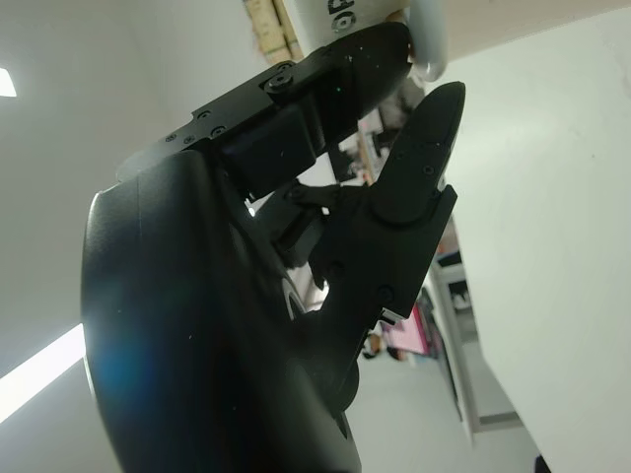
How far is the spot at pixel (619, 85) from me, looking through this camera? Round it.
~17 cm.
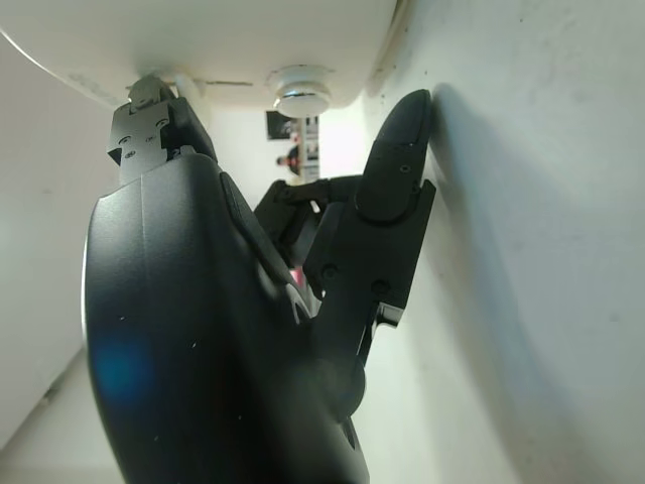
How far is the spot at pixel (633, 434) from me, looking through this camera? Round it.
~4 cm.
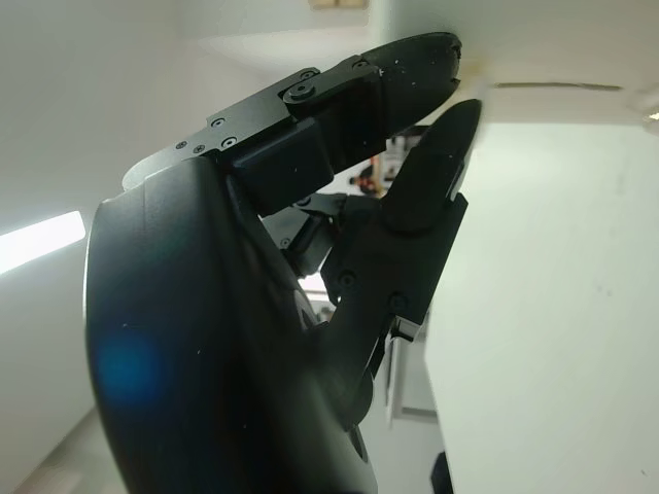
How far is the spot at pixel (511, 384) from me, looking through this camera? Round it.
~37 cm.
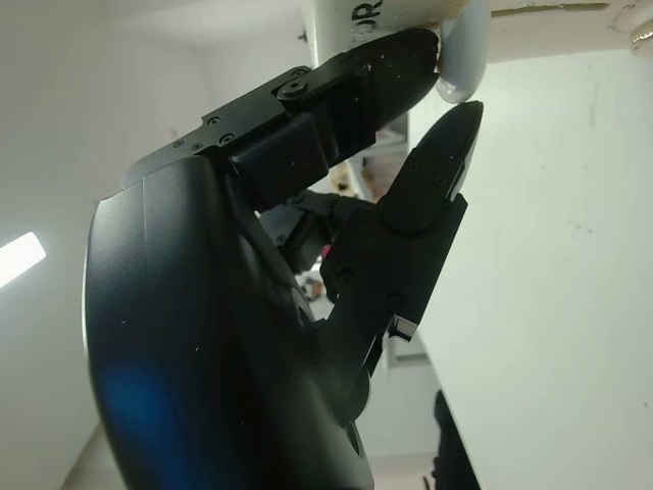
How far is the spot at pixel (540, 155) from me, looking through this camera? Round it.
~25 cm.
